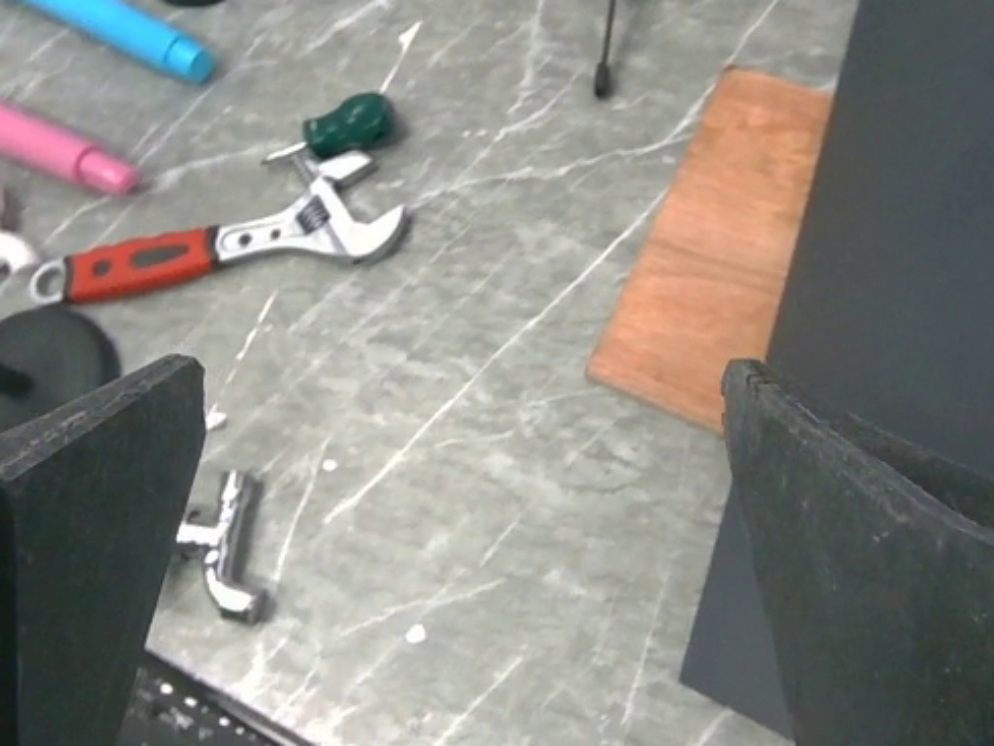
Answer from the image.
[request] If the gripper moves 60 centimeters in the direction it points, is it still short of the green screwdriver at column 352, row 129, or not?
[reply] no
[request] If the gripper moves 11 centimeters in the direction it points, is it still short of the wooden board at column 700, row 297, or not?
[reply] yes
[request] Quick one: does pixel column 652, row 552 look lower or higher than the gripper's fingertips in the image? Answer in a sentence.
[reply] In the image, pixel column 652, row 552 appears lower than the gripper's fingertips.
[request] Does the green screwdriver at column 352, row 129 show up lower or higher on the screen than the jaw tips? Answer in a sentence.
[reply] In the picture, the green screwdriver at column 352, row 129 appears higher than the jaw tips.
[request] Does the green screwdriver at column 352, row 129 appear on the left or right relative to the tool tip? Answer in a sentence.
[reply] With respect to the fingers, the green screwdriver at column 352, row 129 is located on the left.
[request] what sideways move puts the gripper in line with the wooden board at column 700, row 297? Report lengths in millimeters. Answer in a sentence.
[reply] The off-center distance of the wooden board at column 700, row 297 from the gripper centerline is 124 millimeters to the right.
